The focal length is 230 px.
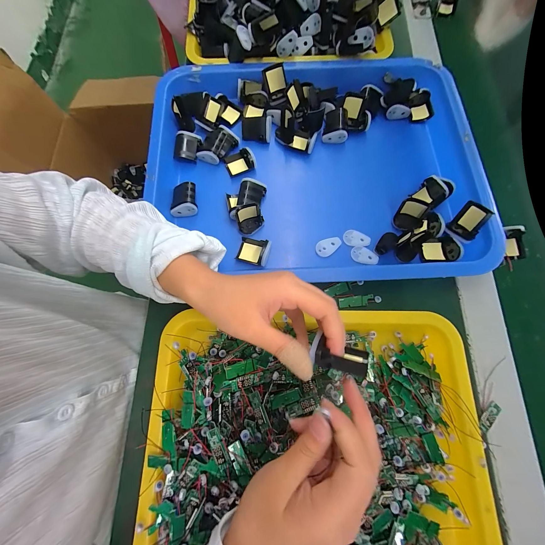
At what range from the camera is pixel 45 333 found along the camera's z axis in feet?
0.64

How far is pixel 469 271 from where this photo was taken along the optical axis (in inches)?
10.39

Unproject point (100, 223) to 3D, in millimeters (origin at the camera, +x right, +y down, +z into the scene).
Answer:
(-164, -47, 220)

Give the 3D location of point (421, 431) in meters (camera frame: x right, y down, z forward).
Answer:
(0.153, 0.163, 0.237)

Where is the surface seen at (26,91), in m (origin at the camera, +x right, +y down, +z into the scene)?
(-0.731, -0.538, 0.688)

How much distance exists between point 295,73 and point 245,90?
80mm

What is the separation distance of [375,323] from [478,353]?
0.14 meters

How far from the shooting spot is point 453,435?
0.776 feet

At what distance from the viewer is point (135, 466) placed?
0.25 metres

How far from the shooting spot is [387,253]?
30.0cm

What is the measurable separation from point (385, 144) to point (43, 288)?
460mm

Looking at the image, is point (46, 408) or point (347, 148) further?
point (347, 148)

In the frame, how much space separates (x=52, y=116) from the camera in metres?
0.75

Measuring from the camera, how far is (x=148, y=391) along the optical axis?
268mm

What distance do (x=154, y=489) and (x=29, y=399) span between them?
13.7 centimetres

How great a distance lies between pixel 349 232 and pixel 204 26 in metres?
0.39

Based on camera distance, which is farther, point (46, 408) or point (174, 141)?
point (174, 141)

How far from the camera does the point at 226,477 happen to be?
0.677ft

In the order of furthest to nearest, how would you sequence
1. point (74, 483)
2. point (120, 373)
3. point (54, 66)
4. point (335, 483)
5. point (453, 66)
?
1. point (54, 66)
2. point (453, 66)
3. point (120, 373)
4. point (74, 483)
5. point (335, 483)

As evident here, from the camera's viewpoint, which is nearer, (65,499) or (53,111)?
(65,499)

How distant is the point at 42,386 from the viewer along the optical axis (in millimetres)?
179

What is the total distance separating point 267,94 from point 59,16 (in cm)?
227.0

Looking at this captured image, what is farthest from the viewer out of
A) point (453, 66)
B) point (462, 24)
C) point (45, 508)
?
point (453, 66)
